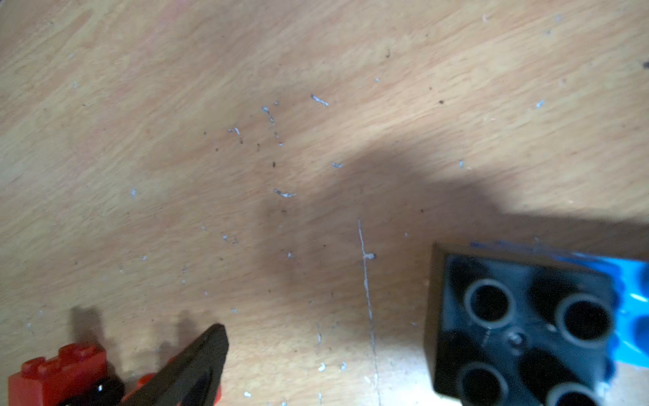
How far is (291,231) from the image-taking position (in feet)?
0.40

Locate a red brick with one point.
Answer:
(55, 372)

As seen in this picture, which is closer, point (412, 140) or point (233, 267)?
point (412, 140)

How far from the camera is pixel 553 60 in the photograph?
3.64 inches

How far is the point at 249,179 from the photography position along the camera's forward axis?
0.13 metres

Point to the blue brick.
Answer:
(628,281)

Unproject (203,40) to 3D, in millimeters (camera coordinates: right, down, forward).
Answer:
(-75, -90, 132)

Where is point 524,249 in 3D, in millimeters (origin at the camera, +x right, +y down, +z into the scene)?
(81, 17, 96)

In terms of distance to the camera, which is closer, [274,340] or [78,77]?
[274,340]

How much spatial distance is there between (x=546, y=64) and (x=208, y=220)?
0.578 feet

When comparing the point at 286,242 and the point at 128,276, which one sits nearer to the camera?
the point at 286,242

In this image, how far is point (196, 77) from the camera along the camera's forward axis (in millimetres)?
133

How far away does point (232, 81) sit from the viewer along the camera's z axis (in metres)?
0.13

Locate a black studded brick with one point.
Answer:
(520, 326)

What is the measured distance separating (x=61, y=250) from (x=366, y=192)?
0.713ft

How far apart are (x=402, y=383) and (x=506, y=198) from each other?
92 mm

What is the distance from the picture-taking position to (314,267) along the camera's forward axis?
11.8 centimetres

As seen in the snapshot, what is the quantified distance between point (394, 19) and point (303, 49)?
46mm

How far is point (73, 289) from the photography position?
0.521ft

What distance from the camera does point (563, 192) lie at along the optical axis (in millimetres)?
92
